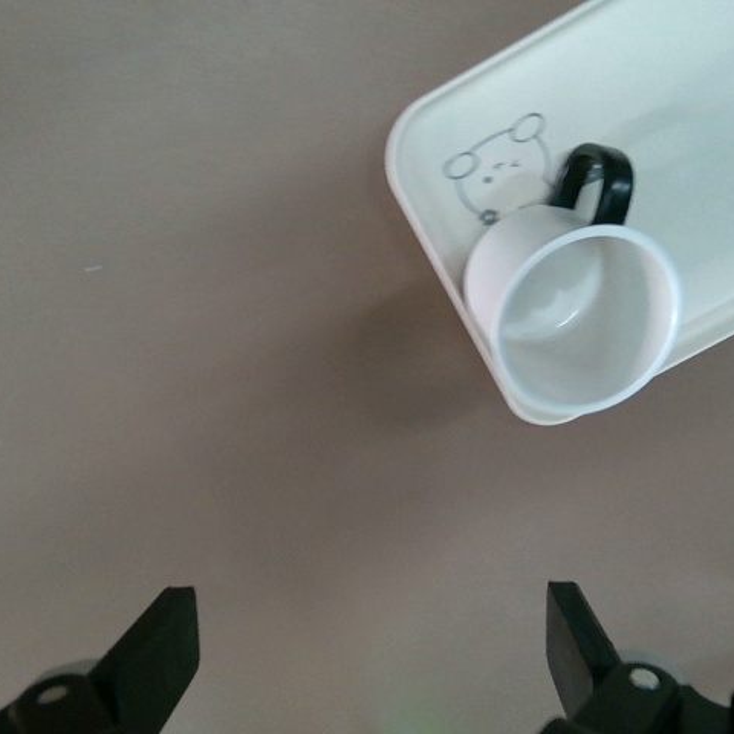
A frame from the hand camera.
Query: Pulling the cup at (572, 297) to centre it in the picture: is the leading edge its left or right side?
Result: left
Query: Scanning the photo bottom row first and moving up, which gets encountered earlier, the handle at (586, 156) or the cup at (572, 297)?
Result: the cup
